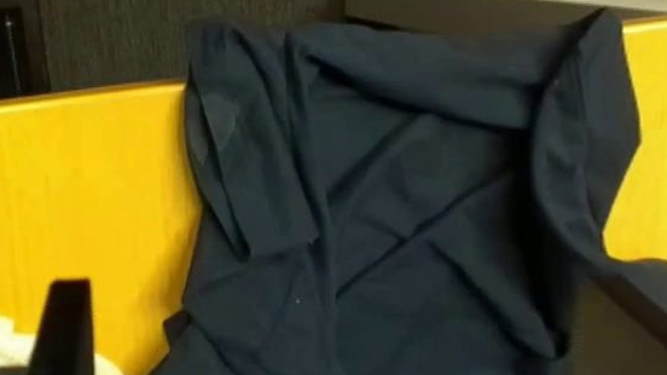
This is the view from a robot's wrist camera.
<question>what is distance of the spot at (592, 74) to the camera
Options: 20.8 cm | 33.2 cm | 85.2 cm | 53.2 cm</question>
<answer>53.2 cm</answer>
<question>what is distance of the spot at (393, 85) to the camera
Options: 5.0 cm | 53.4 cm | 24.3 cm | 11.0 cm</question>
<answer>53.4 cm</answer>
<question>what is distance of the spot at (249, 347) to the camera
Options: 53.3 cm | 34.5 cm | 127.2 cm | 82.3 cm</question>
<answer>53.3 cm</answer>
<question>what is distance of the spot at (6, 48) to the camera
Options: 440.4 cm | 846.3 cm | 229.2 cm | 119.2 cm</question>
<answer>119.2 cm</answer>
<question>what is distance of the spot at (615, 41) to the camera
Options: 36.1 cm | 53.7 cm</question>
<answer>53.7 cm</answer>
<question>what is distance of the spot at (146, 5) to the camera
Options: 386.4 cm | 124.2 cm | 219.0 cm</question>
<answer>124.2 cm</answer>
